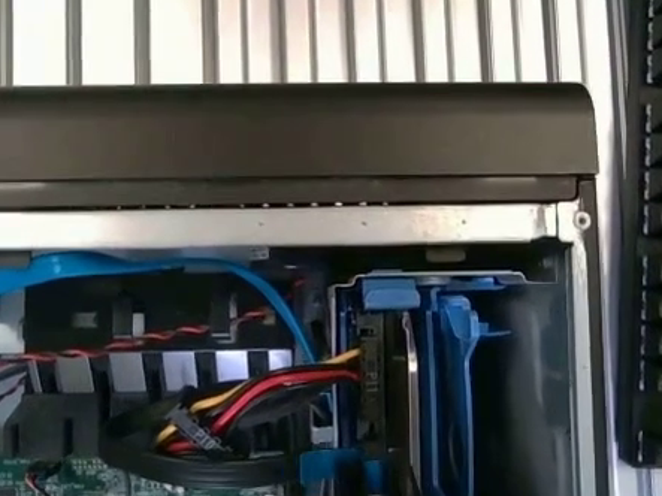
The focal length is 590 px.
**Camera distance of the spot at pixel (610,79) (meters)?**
I'd estimate 0.357 meters.

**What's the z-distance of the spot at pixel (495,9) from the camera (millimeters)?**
360 millimeters from the camera.

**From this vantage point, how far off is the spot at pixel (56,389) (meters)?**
0.232 meters or so.

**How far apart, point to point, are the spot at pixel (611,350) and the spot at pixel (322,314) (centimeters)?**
They're about 20.0 centimeters apart.

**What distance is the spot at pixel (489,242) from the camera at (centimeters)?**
Around 16.7 centimeters.

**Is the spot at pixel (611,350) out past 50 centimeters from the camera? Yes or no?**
no

